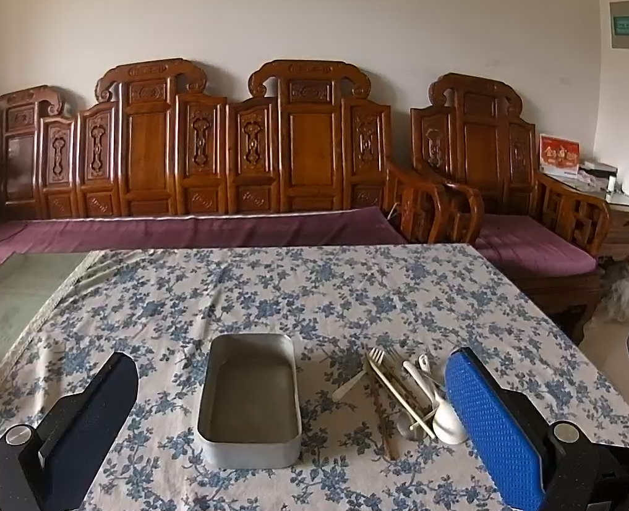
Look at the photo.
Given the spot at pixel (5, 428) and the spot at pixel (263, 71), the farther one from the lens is the spot at pixel (263, 71).
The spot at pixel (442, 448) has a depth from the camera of 43 cm.
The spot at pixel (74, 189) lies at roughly 146 cm from the camera.
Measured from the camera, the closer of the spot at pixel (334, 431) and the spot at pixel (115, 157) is the spot at pixel (334, 431).
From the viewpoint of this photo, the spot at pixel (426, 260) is 95 cm away.
